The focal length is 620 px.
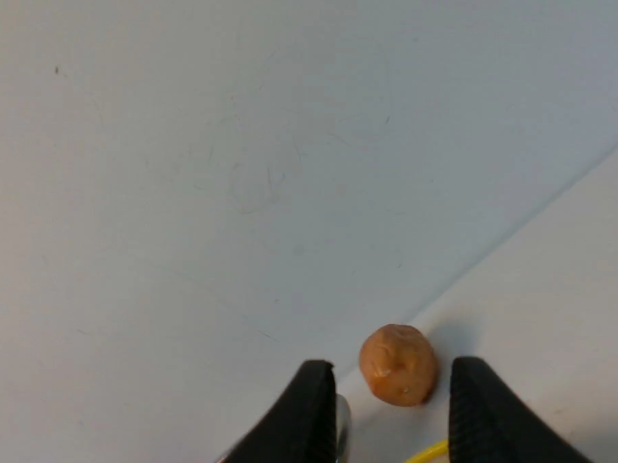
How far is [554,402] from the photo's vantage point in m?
0.379

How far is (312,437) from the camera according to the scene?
89 millimetres

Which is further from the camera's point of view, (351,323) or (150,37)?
(351,323)

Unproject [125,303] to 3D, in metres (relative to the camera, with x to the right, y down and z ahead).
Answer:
(-0.186, 0.074, 0.655)

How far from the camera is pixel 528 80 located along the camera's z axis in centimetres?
51.9

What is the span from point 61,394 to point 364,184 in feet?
1.372

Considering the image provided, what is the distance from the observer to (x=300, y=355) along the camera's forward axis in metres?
0.667

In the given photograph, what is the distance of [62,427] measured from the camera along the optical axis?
0.737 meters

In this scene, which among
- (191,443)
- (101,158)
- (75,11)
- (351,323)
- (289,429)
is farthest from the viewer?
(191,443)

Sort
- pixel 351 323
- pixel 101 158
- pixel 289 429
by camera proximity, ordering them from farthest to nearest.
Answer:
pixel 351 323 > pixel 101 158 > pixel 289 429

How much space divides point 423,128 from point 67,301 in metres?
0.400

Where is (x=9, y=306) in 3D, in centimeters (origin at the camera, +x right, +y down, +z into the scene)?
(-30.3, 7.7, 66.7)

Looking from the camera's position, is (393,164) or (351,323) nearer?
(393,164)

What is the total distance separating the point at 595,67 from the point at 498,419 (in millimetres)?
503

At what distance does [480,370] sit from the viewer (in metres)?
0.105

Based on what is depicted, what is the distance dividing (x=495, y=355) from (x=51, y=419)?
52.2 cm

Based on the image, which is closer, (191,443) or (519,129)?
(519,129)

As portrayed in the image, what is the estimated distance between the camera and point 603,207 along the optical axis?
483mm

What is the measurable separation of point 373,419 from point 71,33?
41.3 cm

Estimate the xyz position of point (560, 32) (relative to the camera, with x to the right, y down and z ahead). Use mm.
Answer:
(208, -165, 500)

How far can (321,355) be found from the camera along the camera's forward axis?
2.182 feet

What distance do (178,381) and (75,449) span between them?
0.166 meters

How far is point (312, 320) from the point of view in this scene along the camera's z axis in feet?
2.120
